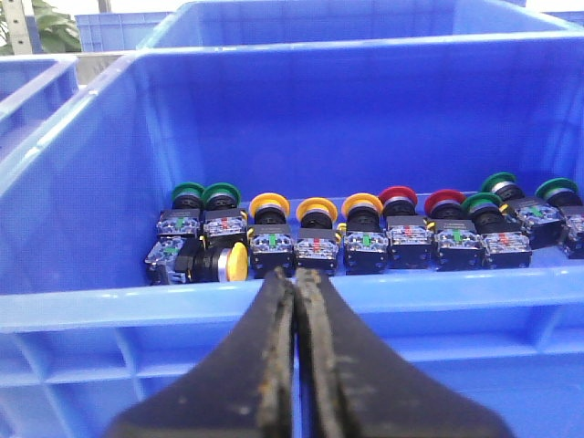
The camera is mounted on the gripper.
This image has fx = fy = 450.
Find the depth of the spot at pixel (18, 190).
The spot at pixel (18, 190) sits 21.0 cm from the camera.
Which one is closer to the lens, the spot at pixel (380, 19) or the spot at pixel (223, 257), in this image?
Of the spot at pixel (380, 19) and the spot at pixel (223, 257), nearest the camera position is the spot at pixel (223, 257).
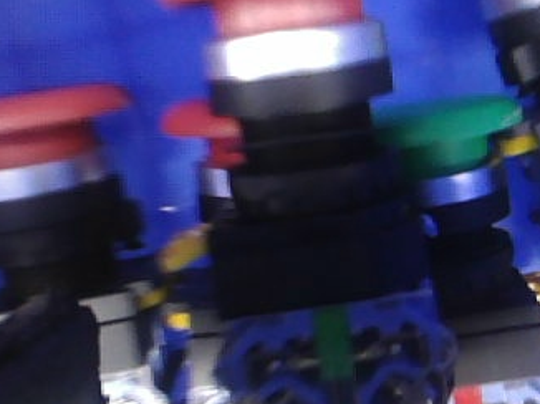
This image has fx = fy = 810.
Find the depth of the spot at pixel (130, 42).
The spot at pixel (130, 42) sits 17.7 cm from the camera.
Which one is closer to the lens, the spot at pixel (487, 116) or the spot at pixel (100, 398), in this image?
Of the spot at pixel (487, 116) and the spot at pixel (100, 398), nearest the camera position is the spot at pixel (100, 398).
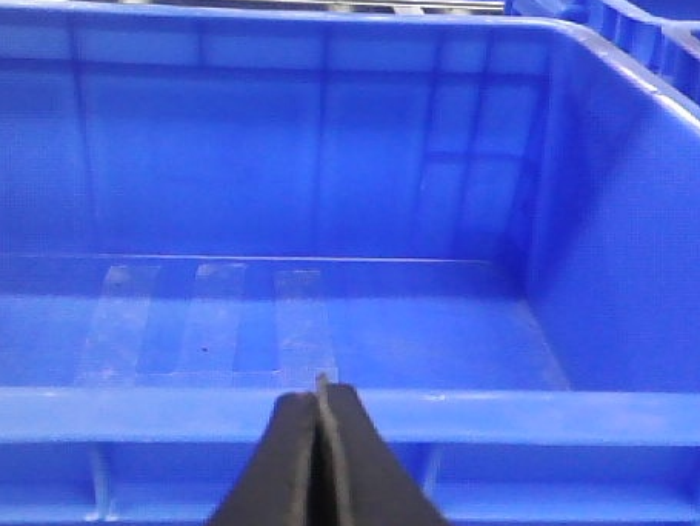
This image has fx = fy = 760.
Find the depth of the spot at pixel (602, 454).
The spot at pixel (602, 454) sits 16.5 cm from the camera.
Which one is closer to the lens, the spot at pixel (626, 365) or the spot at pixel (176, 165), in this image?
Of the spot at pixel (626, 365) and the spot at pixel (176, 165), nearest the camera position is the spot at pixel (626, 365).
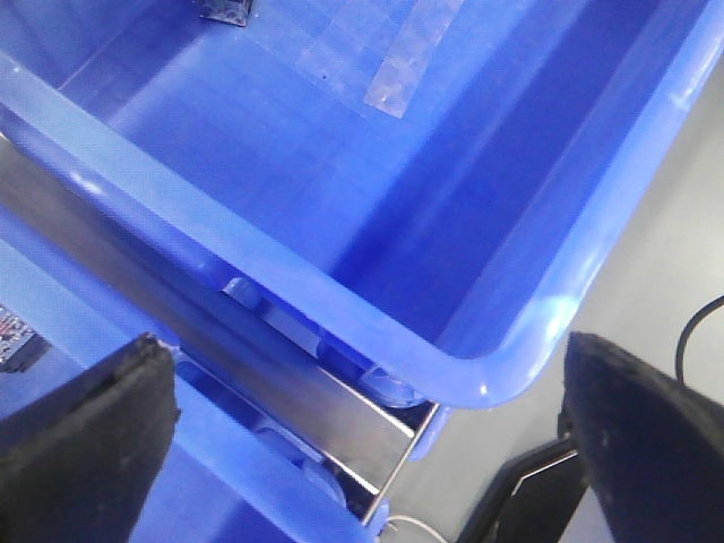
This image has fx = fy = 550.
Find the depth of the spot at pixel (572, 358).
The spot at pixel (572, 358) sits 9.6 cm from the camera.
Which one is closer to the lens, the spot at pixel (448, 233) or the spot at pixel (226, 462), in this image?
Of the spot at pixel (448, 233) and the spot at pixel (226, 462), nearest the camera position is the spot at pixel (226, 462).
